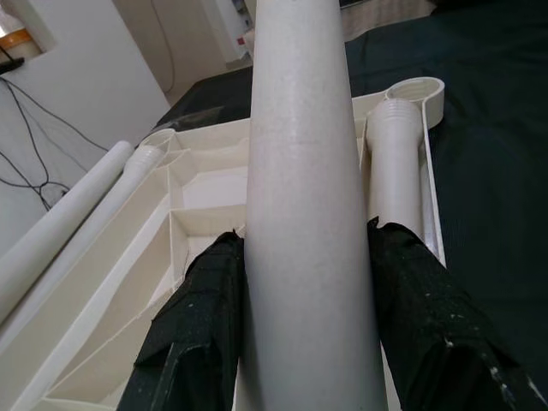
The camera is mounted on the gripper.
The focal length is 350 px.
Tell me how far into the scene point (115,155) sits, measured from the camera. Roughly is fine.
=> 43 centimeters
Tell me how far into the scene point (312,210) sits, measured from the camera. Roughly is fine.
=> 8 centimeters
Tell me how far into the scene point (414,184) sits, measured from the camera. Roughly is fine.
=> 24 centimeters
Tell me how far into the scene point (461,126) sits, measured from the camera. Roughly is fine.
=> 32 centimeters
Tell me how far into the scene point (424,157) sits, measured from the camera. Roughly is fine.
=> 26 centimeters
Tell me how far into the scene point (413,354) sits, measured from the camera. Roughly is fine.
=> 6 centimeters
